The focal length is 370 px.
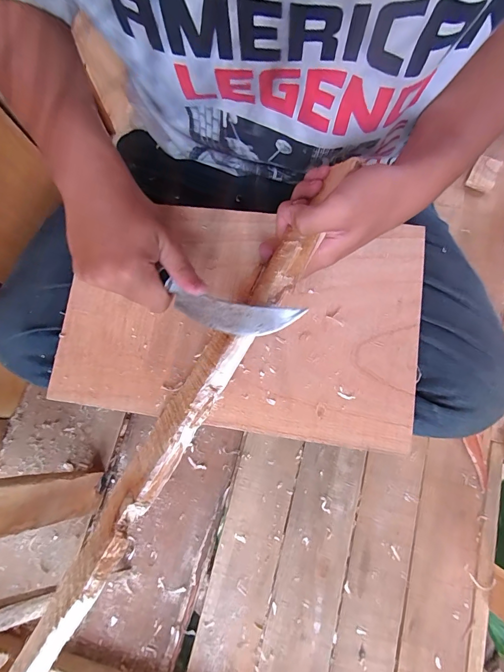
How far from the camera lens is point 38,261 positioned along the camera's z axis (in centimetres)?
38.8

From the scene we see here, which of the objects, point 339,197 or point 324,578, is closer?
point 339,197

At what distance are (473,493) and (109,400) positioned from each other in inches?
20.35

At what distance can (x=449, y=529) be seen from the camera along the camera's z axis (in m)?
0.524

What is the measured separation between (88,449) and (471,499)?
1.833 feet

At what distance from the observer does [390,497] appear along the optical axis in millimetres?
536

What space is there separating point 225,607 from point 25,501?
0.984 ft

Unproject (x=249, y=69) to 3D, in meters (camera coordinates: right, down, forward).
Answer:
(-0.002, -0.208, 0.291)

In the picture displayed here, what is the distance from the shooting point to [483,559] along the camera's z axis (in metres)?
0.515

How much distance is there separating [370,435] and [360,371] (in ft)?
0.181

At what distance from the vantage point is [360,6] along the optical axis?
0.235 meters

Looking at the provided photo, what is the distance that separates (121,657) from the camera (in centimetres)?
49.6

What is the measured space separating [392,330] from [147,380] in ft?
0.742

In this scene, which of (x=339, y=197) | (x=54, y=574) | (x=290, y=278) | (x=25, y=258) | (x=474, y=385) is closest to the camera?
(x=339, y=197)

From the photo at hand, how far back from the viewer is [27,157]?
45.1cm

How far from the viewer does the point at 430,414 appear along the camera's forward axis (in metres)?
0.340

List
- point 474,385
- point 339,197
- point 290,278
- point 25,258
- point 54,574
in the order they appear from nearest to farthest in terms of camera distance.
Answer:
point 339,197, point 290,278, point 474,385, point 25,258, point 54,574

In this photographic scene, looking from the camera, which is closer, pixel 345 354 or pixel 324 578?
pixel 345 354

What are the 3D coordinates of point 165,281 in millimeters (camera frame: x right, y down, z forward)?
(-70, -44, 300)

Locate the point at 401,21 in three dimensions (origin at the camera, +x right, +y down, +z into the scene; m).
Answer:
(0.098, -0.206, 0.244)

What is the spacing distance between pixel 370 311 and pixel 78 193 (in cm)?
26.7

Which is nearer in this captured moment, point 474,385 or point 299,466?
point 474,385

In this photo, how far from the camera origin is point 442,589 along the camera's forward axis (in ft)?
1.677
